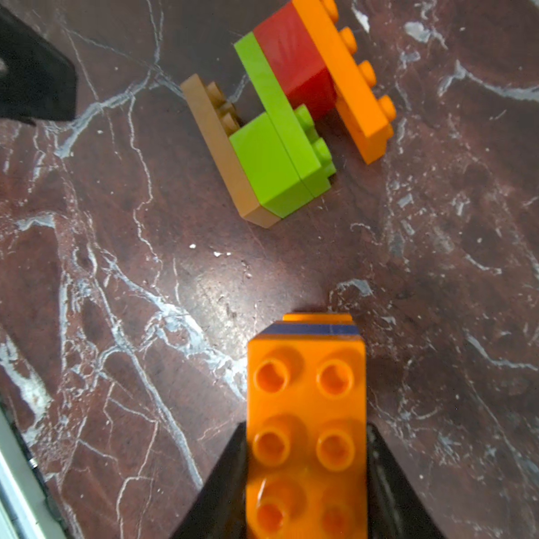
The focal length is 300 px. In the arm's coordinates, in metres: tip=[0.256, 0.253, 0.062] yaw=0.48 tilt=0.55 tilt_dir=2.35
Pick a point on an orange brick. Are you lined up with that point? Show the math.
Orange brick: pixel (307, 356)
Where the gripper would land: (306, 437)
Gap right in the image ≈ 0.003 m
Gap up in the image ≈ 0.028 m
Image right, in the arm's axes = (cos(yaw), sin(yaw)) = (cos(0.48), sin(0.48)) = (0.887, 0.462)
Image up, in the arm's axes = (-sin(yaw), cos(yaw)) = (-0.462, 0.887)
Move = gap right × image right + gap up × image up = 0.003 × (0.887, 0.462) + 0.028 × (-0.462, 0.887) = (-0.010, 0.026) m
Target = tip + move = (0.256, 0.253) + (-0.010, 0.026) = (0.246, 0.279) m
Distance to move = √((-0.010)² + 0.026²) = 0.028 m
Lined up (within 0.02 m)? 0.028 ≥ 0.02, so no
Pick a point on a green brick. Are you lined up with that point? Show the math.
Green brick: pixel (310, 156)
Where the gripper would land: (306, 437)
Gap right in the image ≈ -0.003 m
Gap up in the image ≈ 0.093 m
Image right, in the arm's axes = (cos(yaw), sin(yaw)) = (cos(0.48), sin(0.48)) = (0.887, 0.462)
Image up, in the arm's axes = (-sin(yaw), cos(yaw)) = (-0.462, 0.887)
Move = gap right × image right + gap up × image up = -0.003 × (0.887, 0.462) + 0.093 × (-0.462, 0.887) = (-0.046, 0.081) m
Target = tip + move = (0.256, 0.253) + (-0.046, 0.081) = (0.210, 0.334) m
Distance to move = √((-0.046)² + 0.081²) = 0.093 m
Lined up (within 0.02 m)? 0.093 ≥ 0.02, so no
